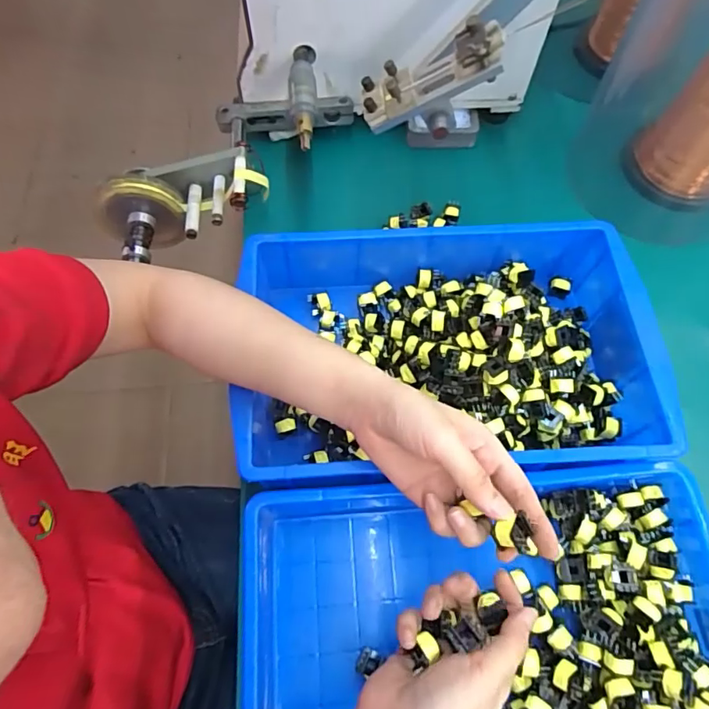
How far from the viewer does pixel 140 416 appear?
50.43 inches

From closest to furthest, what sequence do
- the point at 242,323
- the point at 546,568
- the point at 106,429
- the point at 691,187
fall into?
the point at 242,323 < the point at 546,568 < the point at 691,187 < the point at 106,429

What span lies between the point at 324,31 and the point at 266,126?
0.129m

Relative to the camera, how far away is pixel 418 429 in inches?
12.31

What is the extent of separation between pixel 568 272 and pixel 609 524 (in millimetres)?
259

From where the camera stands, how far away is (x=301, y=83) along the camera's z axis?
51.5 centimetres

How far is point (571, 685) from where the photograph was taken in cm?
36.2

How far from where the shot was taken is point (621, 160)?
2.075ft

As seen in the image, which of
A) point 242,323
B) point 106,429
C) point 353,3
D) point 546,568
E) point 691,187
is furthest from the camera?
point 106,429

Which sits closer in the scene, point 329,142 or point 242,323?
point 242,323

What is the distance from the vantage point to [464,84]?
1.452 feet

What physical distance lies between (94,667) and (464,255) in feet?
1.630

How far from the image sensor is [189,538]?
55.8 cm

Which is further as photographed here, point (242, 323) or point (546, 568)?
point (546, 568)

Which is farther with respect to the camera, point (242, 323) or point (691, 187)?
point (691, 187)

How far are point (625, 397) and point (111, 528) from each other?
0.525 meters

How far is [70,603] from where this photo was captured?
12.75 inches

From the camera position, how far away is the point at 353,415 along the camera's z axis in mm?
352

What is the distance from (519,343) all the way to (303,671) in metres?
0.315

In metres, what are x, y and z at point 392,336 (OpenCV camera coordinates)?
(0.037, -0.018, 0.501)

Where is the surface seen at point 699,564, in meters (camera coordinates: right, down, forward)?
(0.278, 0.169, 0.412)

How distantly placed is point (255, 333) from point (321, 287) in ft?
0.595

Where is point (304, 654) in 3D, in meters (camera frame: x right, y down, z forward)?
(-0.041, 0.242, 0.412)
